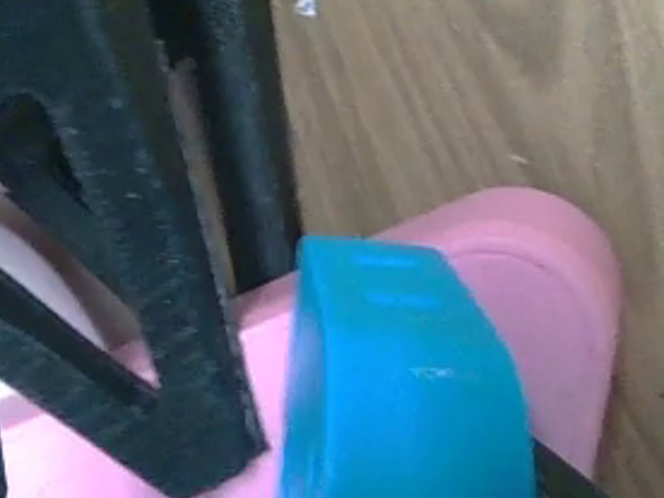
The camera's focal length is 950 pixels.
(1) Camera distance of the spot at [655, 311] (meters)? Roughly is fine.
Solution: 0.15 m.
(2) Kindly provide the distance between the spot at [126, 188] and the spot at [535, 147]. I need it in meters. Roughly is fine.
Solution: 0.07 m.
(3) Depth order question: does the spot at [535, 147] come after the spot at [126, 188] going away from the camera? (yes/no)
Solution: Yes.
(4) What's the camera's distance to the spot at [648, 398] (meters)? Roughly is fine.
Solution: 0.15 m.
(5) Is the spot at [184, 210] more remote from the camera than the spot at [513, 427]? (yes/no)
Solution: Yes.
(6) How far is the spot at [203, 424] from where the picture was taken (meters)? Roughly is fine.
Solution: 0.13 m.
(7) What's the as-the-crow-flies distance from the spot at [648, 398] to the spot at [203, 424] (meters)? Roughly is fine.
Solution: 0.07 m.
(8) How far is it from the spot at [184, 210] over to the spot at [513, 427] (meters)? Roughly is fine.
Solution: 0.06 m.
